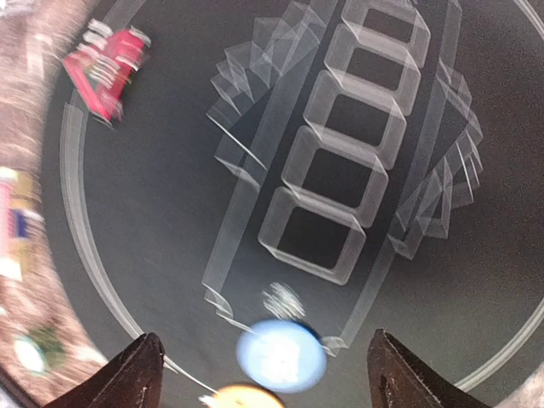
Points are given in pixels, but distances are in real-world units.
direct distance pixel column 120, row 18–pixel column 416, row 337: 0.292 m
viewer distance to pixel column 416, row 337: 0.146 m
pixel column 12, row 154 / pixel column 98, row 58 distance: 0.121 m
